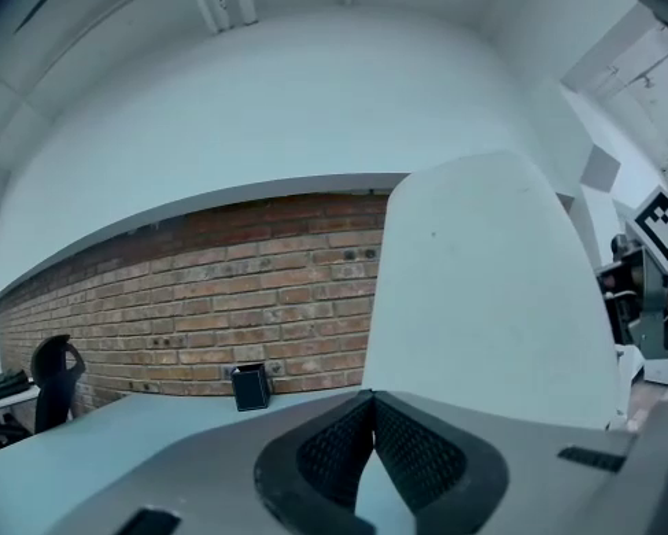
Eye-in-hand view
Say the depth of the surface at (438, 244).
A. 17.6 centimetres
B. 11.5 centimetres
B.
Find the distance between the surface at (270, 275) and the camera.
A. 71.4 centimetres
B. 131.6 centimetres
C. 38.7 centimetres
A.
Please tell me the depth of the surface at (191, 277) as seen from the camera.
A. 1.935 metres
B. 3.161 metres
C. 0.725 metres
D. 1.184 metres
C.
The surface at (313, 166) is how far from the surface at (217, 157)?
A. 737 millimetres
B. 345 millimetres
B.
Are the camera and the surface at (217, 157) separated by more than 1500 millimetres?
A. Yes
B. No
B.
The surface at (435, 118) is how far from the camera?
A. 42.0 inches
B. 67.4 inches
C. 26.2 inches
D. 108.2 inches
C.
